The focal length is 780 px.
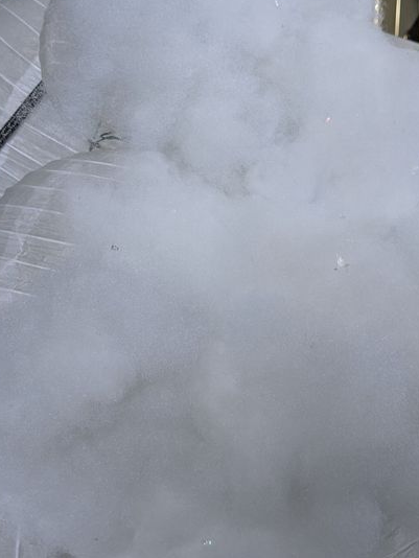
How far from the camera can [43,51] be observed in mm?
480

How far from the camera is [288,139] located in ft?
1.41

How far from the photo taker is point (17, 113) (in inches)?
22.1

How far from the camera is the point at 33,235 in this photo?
0.43 meters

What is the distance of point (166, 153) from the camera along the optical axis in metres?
0.44

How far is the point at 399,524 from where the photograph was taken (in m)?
0.43

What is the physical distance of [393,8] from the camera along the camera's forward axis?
119 inches

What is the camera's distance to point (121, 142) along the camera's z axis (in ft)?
1.54

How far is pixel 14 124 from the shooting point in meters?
0.56
